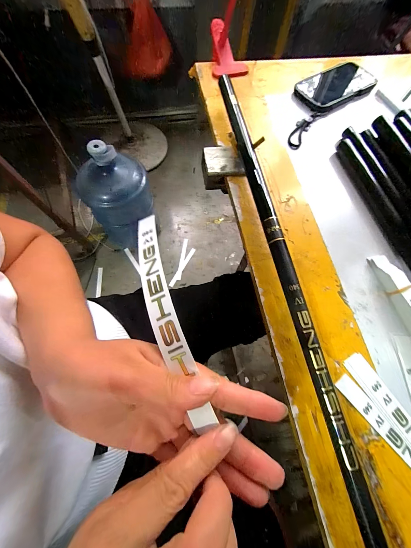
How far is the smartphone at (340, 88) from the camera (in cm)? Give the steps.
Edges: (302, 103), (368, 71)
Real size parallel to the image plane ≈ 14.1 cm
Apparent size = √((368 - 302)² + (103 - 71)²) = 73 px
Focal length ≈ 220 px
Distance = focal length · real size / apparent size = 220 · 14.1 / 73 = 42.5 cm
